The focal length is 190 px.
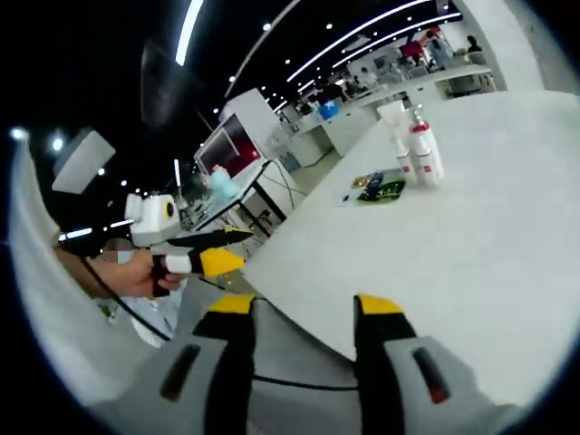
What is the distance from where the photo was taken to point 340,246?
1.222ft

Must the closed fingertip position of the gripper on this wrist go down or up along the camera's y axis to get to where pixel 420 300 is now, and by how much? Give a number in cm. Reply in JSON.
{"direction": "down", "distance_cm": 5.8}

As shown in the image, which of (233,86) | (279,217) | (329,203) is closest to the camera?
(329,203)

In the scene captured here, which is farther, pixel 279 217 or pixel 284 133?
pixel 284 133

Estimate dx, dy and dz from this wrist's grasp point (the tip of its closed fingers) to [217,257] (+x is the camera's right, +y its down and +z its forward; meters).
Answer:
(-0.105, -0.006, 0.059)

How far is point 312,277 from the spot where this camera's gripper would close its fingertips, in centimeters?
23.2

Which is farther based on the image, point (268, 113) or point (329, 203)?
point (268, 113)

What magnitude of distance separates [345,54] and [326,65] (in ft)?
2.26

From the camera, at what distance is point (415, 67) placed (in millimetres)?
2569

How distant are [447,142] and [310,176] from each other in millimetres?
3005

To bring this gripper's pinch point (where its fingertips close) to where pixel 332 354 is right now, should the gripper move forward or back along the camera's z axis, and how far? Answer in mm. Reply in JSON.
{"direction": "forward", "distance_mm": 76}

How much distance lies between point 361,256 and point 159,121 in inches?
167.59

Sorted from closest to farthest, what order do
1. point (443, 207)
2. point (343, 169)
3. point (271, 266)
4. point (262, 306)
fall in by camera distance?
point (443, 207) < point (262, 306) < point (271, 266) < point (343, 169)

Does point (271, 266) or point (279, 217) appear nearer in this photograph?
point (271, 266)

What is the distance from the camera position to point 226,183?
53.3 cm

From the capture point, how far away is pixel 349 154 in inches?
31.68

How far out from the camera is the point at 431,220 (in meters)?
0.27

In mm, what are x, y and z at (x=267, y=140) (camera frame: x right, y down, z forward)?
(-867, -1751, 4393)

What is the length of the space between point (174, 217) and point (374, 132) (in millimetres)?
937

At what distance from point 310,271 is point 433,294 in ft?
0.78

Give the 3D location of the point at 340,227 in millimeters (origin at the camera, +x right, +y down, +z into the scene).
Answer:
(85, 34, 428)

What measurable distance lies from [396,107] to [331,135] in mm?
2878

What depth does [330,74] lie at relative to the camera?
4.53 m

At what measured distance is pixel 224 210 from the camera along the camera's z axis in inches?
21.94

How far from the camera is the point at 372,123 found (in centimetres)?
249.3

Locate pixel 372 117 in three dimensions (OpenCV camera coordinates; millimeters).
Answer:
(1069, -1450, 2509)

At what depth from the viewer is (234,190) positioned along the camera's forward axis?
543 mm
